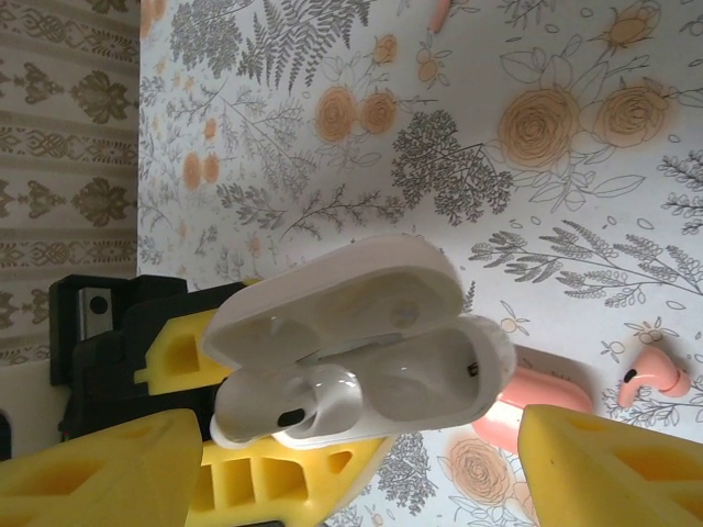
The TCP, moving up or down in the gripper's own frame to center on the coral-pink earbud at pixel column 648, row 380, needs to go 5.0 cm down.
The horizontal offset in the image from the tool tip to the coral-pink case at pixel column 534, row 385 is 8.7 cm to the right.
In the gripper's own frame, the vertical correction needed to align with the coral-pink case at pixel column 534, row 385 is 7.1 cm down.
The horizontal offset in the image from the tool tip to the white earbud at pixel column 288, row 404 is 1.6 cm to the left.
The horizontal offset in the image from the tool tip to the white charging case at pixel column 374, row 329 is 0.3 cm to the right.
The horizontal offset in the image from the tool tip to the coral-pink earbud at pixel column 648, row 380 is 12.4 cm to the right.
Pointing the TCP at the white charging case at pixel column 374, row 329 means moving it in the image up.
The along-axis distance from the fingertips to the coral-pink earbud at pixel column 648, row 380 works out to 7.2 cm.
